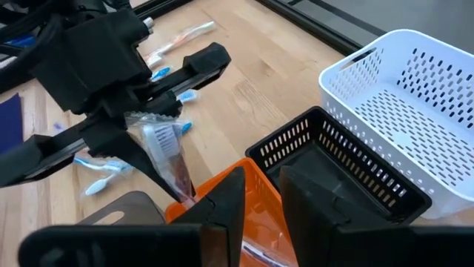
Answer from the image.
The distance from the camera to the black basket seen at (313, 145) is 13 in.
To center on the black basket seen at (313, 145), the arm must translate right.
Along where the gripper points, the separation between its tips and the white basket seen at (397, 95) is 10 in.
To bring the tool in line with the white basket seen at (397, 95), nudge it right.
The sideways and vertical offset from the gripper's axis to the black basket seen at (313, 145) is 4 in right and 3 in down.
